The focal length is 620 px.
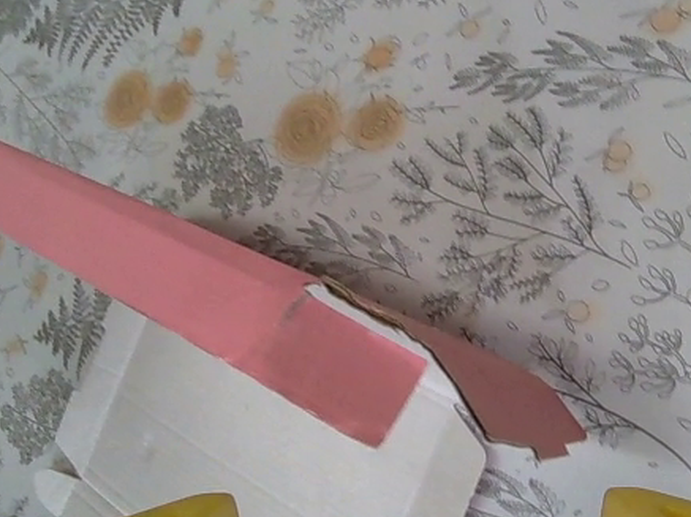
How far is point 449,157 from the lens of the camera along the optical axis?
0.947 ft

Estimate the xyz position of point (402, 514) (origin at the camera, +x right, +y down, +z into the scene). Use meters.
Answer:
(0.024, 0.110, 0.260)

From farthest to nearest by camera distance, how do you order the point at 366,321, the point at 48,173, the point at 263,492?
the point at 263,492 → the point at 48,173 → the point at 366,321

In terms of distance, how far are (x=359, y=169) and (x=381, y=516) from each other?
0.538ft

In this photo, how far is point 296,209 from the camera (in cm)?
32.7

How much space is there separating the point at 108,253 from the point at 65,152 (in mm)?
291

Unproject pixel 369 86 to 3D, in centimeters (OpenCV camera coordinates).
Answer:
(1.3, -8.8, 32.2)

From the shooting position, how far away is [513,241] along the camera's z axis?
26.4 cm

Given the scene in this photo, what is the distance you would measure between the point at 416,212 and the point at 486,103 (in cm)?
6.0

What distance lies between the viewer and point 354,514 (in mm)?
272

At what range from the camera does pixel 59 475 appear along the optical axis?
0.370 m

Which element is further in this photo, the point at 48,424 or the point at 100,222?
the point at 48,424

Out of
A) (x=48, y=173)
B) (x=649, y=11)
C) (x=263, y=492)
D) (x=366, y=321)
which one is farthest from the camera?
(x=263, y=492)

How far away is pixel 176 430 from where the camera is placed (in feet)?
1.095

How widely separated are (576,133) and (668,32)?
0.056 meters

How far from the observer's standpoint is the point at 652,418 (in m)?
0.220

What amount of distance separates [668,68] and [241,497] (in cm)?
27.6

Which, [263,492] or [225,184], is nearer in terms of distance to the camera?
[263,492]

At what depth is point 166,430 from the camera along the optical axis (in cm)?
33.7

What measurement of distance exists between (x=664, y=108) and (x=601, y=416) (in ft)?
0.422

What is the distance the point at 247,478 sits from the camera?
11.98 inches

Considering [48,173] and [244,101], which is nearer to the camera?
[48,173]

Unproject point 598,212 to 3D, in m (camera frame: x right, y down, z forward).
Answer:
(0.105, -0.019, 0.248)
